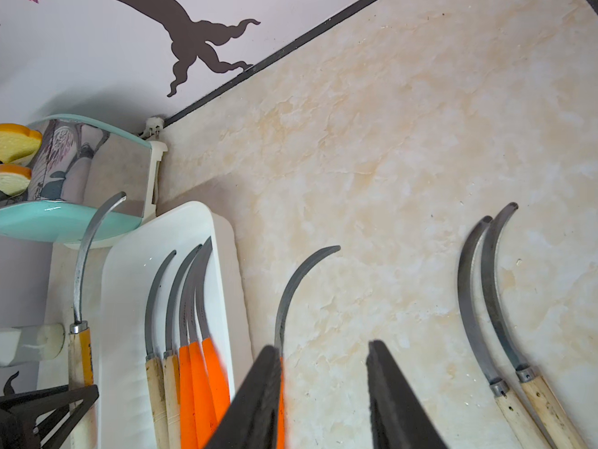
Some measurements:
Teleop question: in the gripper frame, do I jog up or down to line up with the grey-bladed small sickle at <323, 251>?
Go down.

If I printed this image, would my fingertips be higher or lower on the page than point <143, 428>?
The fingertips are higher in the image.

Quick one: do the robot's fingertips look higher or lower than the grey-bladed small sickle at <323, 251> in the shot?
In the shot, the robot's fingertips appear lower than the grey-bladed small sickle at <323, 251>.

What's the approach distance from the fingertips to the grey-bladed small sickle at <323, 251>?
Around 29.9 centimetres forward.

